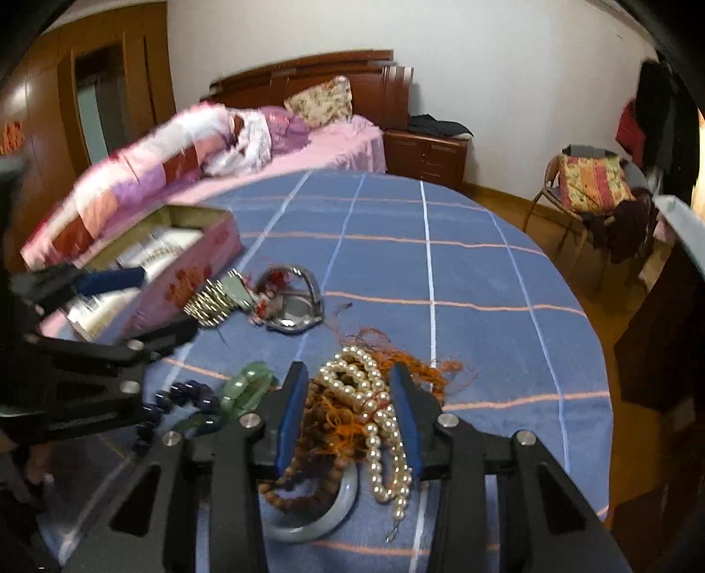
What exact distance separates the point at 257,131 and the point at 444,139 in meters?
1.097

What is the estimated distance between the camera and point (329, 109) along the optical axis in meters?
1.401

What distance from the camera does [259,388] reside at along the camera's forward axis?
156mm

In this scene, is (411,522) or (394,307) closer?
(411,522)

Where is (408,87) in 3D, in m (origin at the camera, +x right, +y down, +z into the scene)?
(0.420, -1.384, 1.306)

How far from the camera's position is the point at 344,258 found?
25.9 centimetres

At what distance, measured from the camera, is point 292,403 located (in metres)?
0.087

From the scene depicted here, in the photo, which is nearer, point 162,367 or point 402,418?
point 402,418

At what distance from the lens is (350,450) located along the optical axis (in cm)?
11.8

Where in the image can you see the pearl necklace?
(375, 410)

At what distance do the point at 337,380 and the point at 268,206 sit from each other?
287mm

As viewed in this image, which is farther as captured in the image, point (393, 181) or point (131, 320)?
point (393, 181)

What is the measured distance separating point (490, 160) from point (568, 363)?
2.044 meters

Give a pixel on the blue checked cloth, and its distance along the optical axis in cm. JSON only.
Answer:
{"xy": [441, 265], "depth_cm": 24.4}

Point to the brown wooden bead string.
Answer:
(309, 481)

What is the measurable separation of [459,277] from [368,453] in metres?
0.175

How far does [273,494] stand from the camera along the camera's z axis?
11.0 cm

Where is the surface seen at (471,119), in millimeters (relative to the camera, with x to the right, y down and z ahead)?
(918, -1298, 1452)

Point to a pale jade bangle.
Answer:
(326, 516)

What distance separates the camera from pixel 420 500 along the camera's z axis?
10.9 centimetres

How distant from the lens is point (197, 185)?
91.1 centimetres
